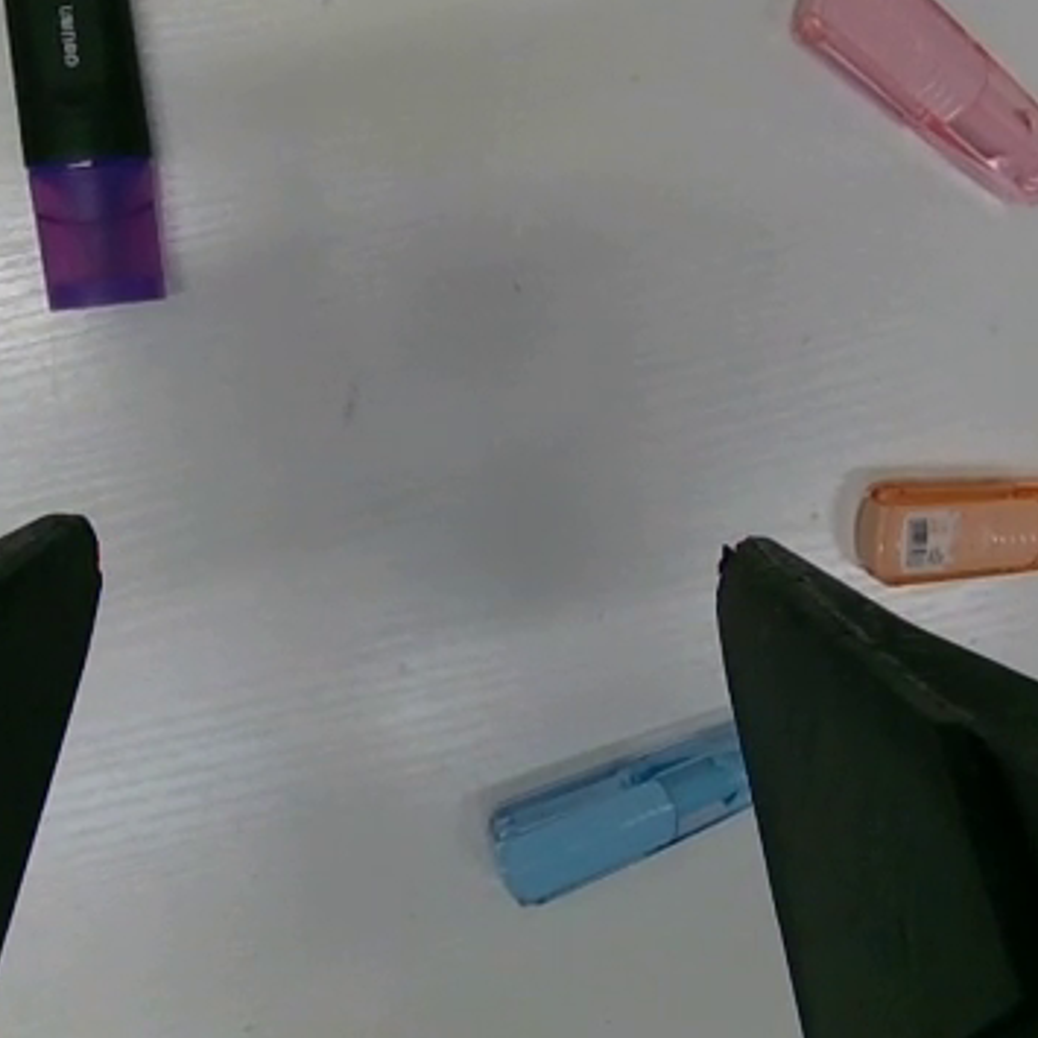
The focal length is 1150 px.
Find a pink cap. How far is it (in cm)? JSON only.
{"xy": [866, 16], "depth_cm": 27.5}
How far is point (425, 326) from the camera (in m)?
0.282
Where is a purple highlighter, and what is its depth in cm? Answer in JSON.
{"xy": [86, 141], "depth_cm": 24.7}
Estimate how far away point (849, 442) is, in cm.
30.7
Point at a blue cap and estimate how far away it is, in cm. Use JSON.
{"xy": [595, 823], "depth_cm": 30.0}
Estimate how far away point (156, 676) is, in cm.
28.7
